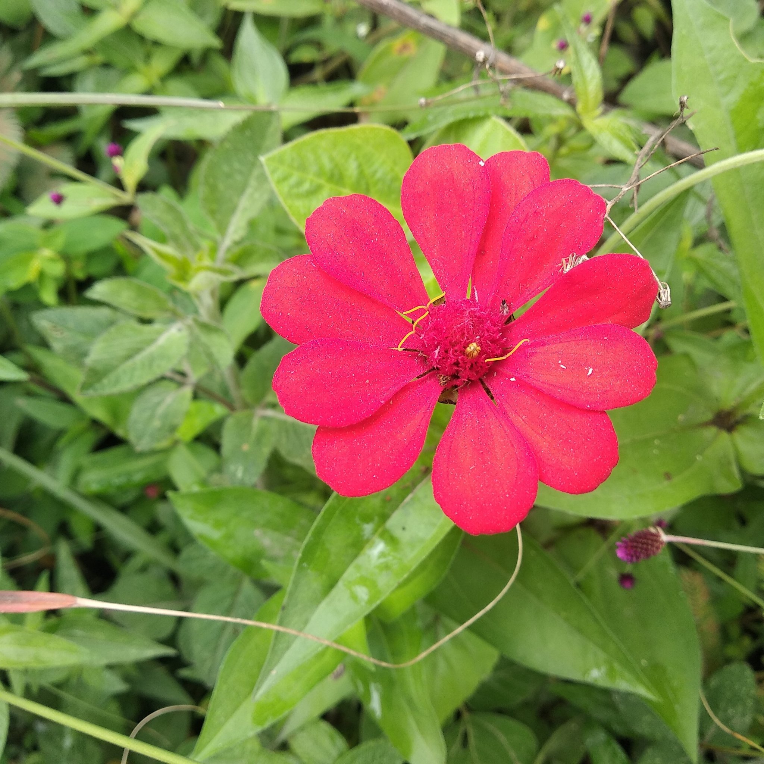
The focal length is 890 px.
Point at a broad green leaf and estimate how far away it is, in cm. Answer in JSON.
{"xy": [535, 614], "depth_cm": 18.6}
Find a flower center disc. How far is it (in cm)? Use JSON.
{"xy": [462, 339], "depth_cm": 15.0}
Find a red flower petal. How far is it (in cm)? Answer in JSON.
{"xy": [587, 367], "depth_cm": 13.8}
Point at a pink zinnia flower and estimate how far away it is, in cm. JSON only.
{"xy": [463, 335], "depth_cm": 15.0}
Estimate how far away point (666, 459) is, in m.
0.179
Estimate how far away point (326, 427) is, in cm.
14.1
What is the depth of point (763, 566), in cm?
20.2
